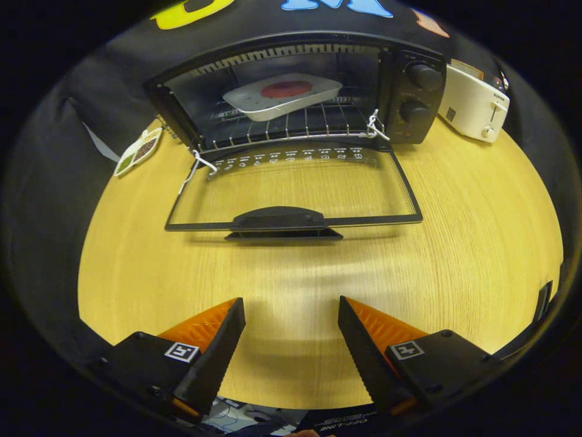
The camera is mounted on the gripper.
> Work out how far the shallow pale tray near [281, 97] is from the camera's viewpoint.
In this image, the depth of the shallow pale tray near [281, 97] is roughly 22.1 centimetres.
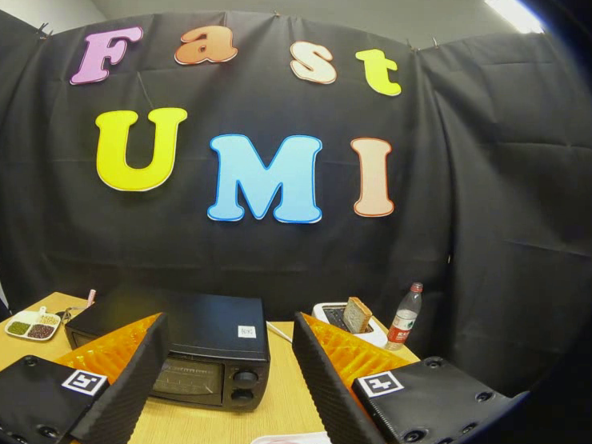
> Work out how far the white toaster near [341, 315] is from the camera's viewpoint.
In this image, the depth of the white toaster near [341, 315] is roughly 53.6 centimetres.
